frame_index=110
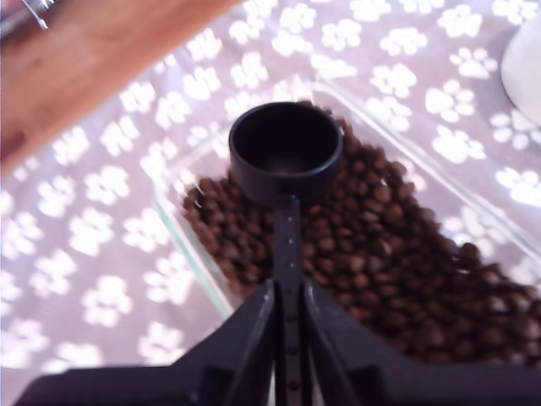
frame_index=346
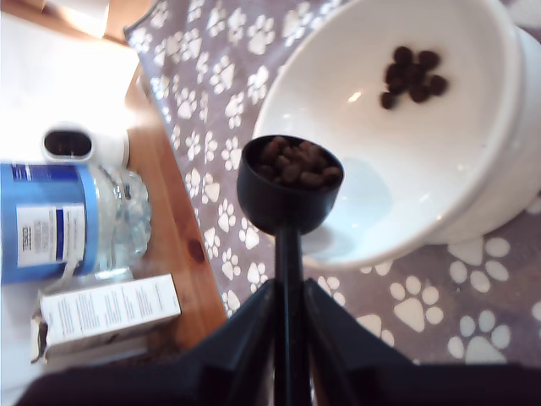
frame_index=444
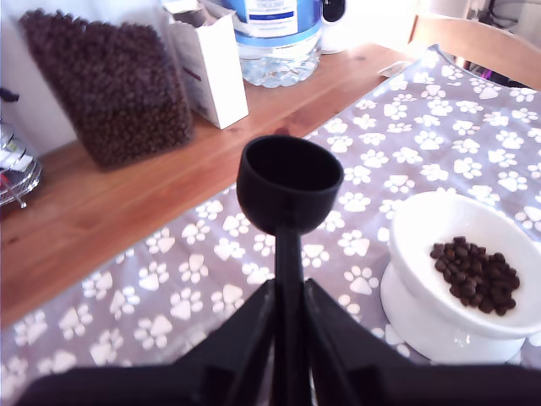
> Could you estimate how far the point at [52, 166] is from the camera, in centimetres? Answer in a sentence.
The depth is 53.9 cm.
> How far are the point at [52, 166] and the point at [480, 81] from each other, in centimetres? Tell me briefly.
About 63.5 cm.
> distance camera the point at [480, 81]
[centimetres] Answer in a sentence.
It's 57.7 cm away.
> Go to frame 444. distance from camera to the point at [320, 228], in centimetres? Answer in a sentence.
I'd estimate 41.8 cm.
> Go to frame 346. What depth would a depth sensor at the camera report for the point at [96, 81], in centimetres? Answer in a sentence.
That's 62.1 cm.
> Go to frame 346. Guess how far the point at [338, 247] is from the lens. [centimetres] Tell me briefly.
Roughly 15.9 cm from the viewpoint.
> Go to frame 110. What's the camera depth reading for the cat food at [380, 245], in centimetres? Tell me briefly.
Depth: 18.8 cm.
